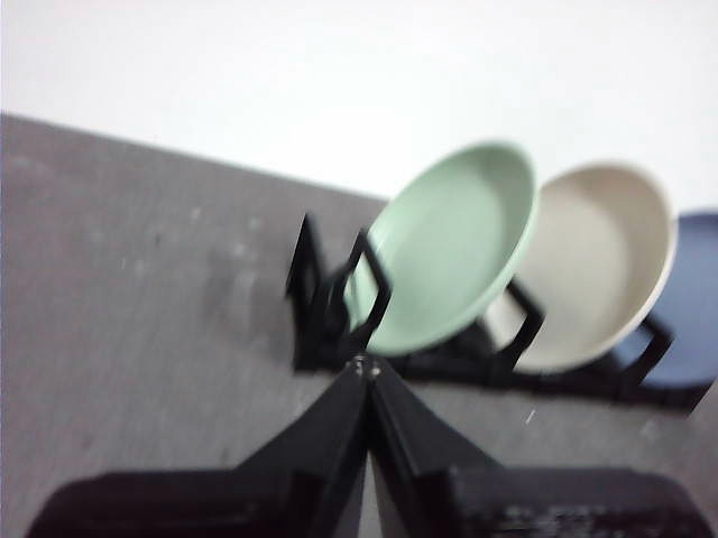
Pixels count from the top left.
The green plate at (454,248) sits 30.7 centimeters from the gripper's fingertips.
